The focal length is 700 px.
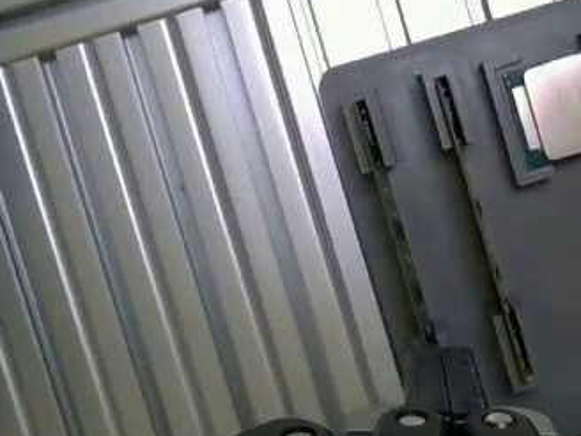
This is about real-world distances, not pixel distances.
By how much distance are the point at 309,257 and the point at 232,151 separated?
0.202 ft

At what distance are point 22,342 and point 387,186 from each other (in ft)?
0.620

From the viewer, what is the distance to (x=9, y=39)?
34.0 cm

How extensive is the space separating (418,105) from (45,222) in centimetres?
18.5

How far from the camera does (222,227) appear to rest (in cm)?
33.7

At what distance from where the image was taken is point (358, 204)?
324 mm

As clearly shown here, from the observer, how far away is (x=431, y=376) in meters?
0.136

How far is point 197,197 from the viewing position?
0.337 m

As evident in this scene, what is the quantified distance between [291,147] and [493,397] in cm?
14.8

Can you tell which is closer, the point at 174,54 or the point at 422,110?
the point at 422,110

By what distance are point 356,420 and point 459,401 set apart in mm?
222

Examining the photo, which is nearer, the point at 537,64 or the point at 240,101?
the point at 537,64

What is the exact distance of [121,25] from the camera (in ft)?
1.094

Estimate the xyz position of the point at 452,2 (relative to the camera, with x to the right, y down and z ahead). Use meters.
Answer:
(0.075, -0.100, 0.313)

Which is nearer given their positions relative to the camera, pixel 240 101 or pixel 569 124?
pixel 569 124

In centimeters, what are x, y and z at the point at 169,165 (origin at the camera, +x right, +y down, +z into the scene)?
(-5.7, -2.5, 34.1)

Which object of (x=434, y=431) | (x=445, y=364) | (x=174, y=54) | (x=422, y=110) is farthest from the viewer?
(x=174, y=54)

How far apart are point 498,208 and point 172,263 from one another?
0.155 m

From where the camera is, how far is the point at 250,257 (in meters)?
0.337

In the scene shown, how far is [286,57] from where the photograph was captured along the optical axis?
12.81 inches

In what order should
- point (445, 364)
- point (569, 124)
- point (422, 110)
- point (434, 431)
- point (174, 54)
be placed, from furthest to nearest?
point (174, 54), point (422, 110), point (569, 124), point (445, 364), point (434, 431)

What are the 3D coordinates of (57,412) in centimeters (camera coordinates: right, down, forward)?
(-10.9, 9.1, 35.4)

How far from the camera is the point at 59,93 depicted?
13.57 inches
